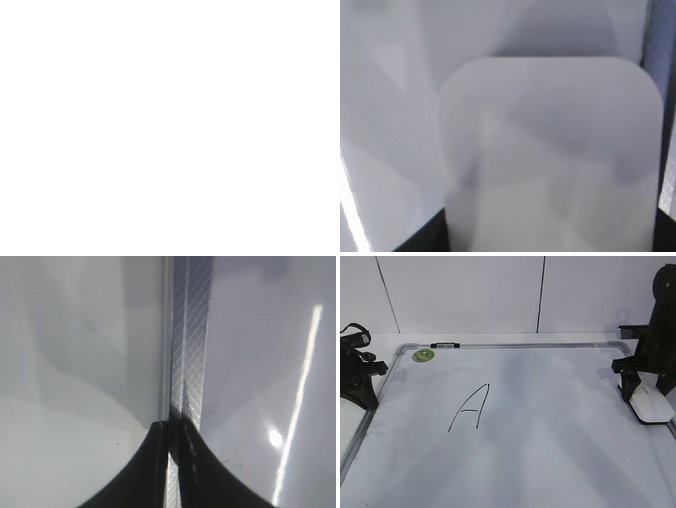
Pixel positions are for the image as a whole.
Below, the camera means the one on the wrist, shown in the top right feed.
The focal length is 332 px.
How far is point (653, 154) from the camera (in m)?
0.095
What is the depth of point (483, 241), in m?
0.100
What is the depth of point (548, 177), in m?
0.096
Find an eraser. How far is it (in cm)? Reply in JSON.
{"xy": [552, 197], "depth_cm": 9.7}
